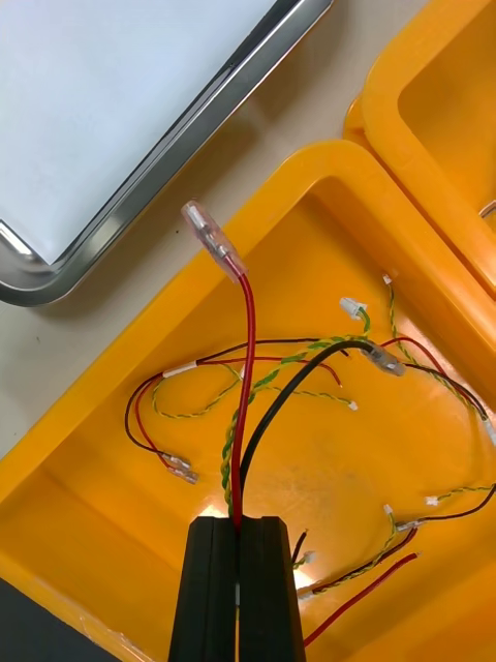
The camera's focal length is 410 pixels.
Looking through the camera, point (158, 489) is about 29.8 cm away.
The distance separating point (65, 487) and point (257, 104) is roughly 28.8 cm.
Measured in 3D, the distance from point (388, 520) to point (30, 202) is 32.5 cm.
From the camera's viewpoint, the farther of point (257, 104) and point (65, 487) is point (65, 487).
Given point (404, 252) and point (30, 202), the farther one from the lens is point (30, 202).
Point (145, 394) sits 27.3 cm from the camera.
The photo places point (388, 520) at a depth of 30.1 cm.
